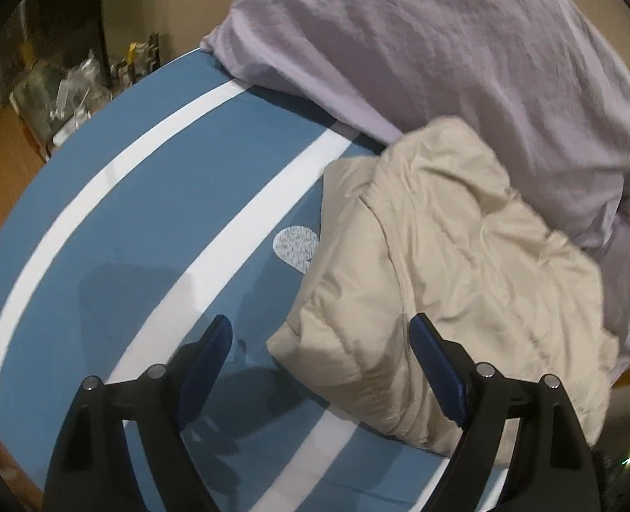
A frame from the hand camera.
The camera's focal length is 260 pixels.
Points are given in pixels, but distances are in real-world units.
How much distance lies between pixel 167,342 and pixel 115,115, point to point?
Around 9.4in.
Compute the depth of pixel 478,282 in camera coordinates.
That's 5.7in.
Judging from the image, how far is pixel 482,145 from pixel 478,282?
4.5in or so.
How far does the camera sit from pixel 108,298?
5.5in, roughly.
What's the spatial distance between pixel 512,336 and pixel 108,298?
Straight line: 10.9in.
